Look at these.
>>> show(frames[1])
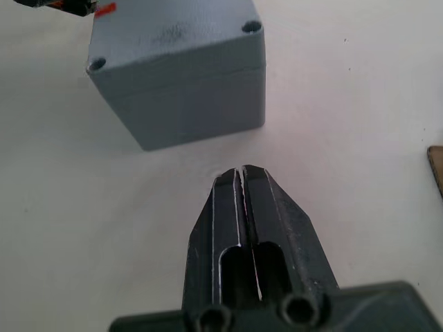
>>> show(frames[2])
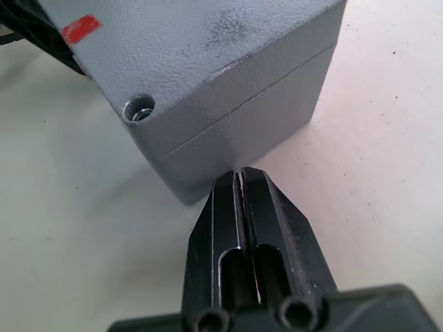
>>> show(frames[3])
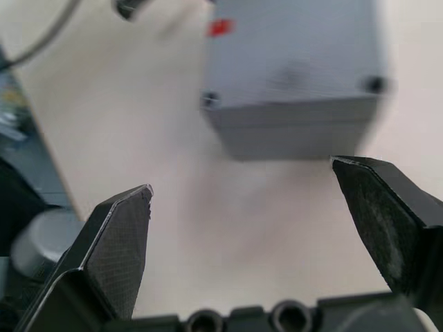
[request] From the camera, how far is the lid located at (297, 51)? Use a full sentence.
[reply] Looking through the camera, the lid located at (297, 51) is about 0.106 m away.
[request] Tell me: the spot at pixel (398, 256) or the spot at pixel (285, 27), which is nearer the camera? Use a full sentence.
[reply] The spot at pixel (398, 256) and the spot at pixel (285, 27) differ in depth, and the closer of them is the spot at pixel (398, 256).
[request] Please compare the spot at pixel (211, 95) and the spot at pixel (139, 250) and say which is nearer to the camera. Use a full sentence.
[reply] When the spot at pixel (211, 95) and the spot at pixel (139, 250) are compared by distance to the camera, the closer is the spot at pixel (139, 250).
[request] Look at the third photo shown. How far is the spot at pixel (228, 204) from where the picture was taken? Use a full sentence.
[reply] The image puts the spot at pixel (228, 204) at a depth of 0.147 m.
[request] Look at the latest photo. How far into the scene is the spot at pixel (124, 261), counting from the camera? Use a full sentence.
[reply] The camera's distance to the spot at pixel (124, 261) comes out to 0.075 m.
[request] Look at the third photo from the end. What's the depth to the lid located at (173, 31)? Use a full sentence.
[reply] The image puts the lid located at (173, 31) at a depth of 0.100 m.
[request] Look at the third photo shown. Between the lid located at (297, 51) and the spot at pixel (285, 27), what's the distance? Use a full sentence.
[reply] The distance of the lid located at (297, 51) from the spot at pixel (285, 27) is about 0.014 m.
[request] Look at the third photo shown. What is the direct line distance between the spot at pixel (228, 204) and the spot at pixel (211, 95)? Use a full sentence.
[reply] The 3D distance between the spot at pixel (228, 204) and the spot at pixel (211, 95) comes to 0.063 m.
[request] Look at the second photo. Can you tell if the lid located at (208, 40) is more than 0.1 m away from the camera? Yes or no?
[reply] No.
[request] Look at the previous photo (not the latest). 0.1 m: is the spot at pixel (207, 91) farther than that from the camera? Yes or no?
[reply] No.
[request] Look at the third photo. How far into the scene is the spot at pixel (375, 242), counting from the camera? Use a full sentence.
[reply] The spot at pixel (375, 242) appears at a camera distance of 0.078 m.
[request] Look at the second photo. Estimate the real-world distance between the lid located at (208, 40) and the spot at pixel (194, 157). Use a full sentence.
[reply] The distance of the lid located at (208, 40) from the spot at pixel (194, 157) is about 0.032 m.
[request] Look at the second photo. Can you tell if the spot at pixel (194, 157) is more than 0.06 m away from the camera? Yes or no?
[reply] Yes.
